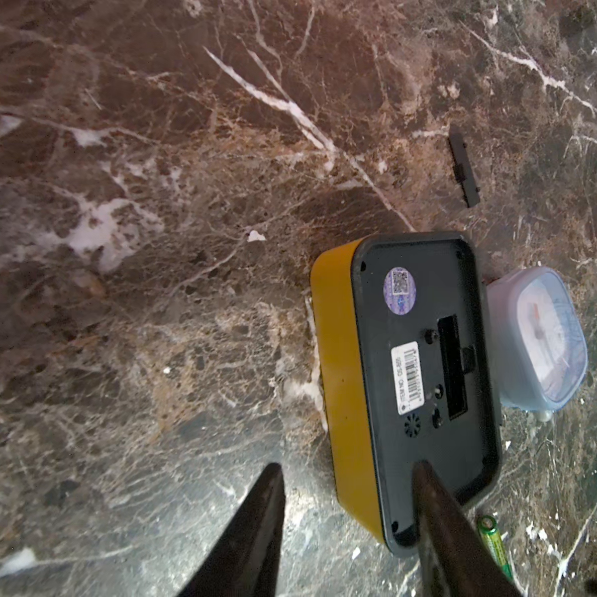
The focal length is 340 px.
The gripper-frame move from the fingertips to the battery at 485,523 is 10.5 cm to the right, 17.2 cm down and 8.8 cm forward.
